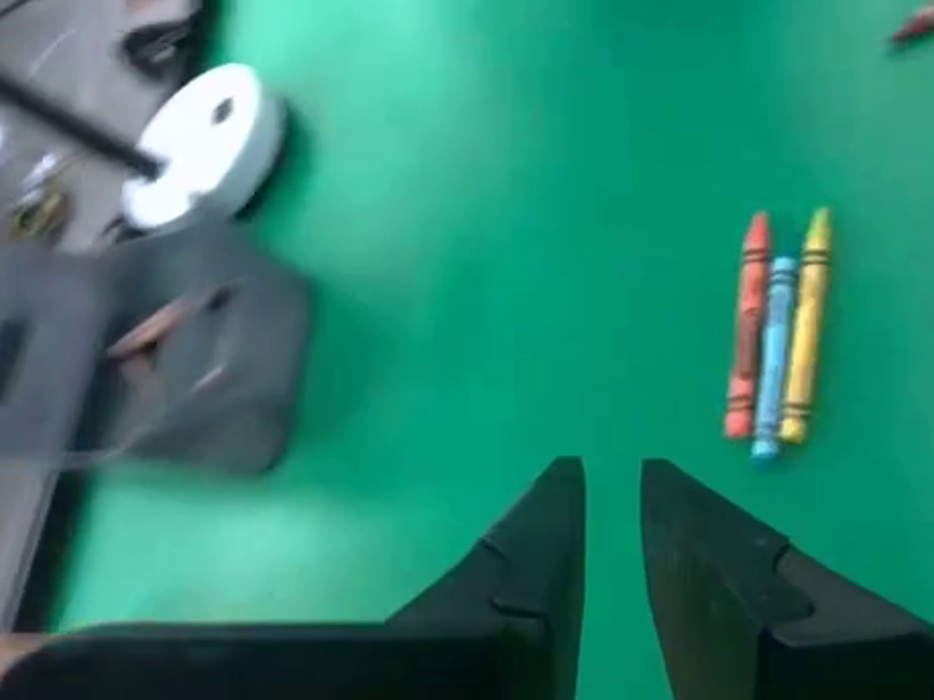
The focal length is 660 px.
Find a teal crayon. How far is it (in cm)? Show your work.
Position in the image: (776, 336)
Opposite edges: (762, 461), (785, 257)
Size in the image = √((785 - 762)² + (461 - 257)²) = 205 px
Actual size ≈ 7.9 cm
Depth = focal length · actual size / size in the image = 660 · 7.9 / 205 = 25.4 cm
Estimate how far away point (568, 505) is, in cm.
8.5
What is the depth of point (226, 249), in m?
0.321
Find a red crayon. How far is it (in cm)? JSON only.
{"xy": [739, 418], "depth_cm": 24.1}
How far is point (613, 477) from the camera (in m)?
0.263
